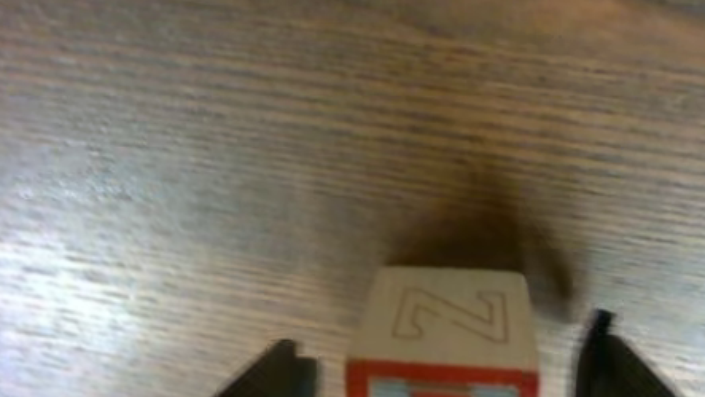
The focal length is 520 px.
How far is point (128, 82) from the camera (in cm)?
10.1
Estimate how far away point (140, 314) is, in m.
0.12
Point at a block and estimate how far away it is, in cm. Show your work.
Position in the image: (443, 378)
Edges: (347, 368), (537, 368)
Size in the image = 537 - 347 = 190 px
Real size ~ 2.8 cm
Depth = focal length * real size / size in the image = 520 * 2.8 / 190 = 7.7 cm
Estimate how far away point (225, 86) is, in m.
0.10
